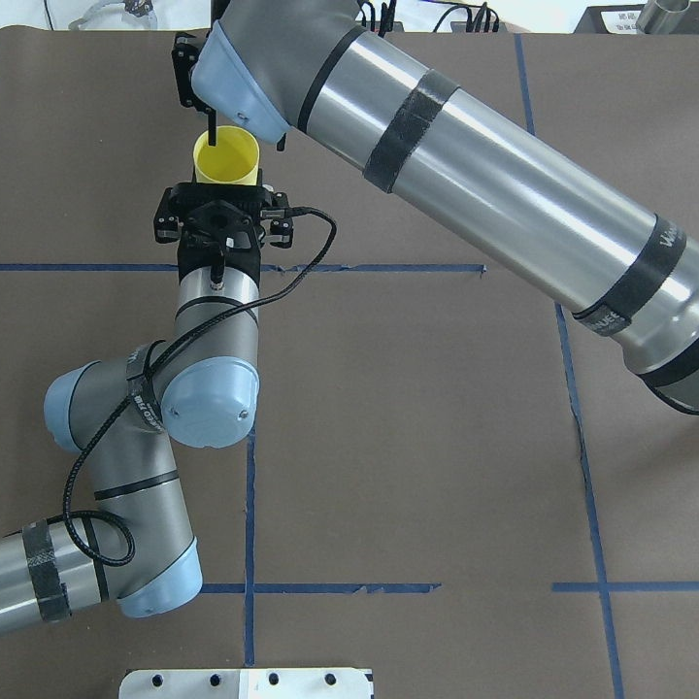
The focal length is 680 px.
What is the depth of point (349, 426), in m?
0.823
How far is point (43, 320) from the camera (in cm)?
86.7
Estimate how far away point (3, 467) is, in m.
0.801
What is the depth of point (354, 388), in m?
0.843
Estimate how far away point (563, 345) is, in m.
0.861
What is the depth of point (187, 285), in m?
0.606
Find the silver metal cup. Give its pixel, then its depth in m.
(656, 16), 1.077 m
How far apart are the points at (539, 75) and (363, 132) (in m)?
0.742
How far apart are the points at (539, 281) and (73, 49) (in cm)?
85.8
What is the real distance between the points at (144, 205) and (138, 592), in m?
0.546
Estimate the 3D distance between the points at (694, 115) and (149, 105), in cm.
79.3
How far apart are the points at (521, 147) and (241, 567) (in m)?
0.544
